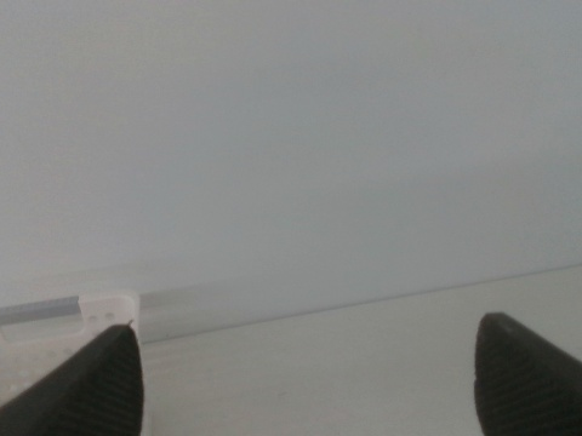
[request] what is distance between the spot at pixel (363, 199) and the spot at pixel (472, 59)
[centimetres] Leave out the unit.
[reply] 18.5
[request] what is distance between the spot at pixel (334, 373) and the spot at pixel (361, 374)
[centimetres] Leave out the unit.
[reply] 3.1
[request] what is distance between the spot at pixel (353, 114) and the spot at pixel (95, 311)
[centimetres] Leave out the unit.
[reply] 31.8
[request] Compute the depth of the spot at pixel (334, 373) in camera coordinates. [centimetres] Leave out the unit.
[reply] 61.4
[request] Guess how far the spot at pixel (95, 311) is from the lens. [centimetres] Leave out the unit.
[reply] 50.1
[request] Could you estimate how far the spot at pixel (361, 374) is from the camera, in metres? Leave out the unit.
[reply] 0.610
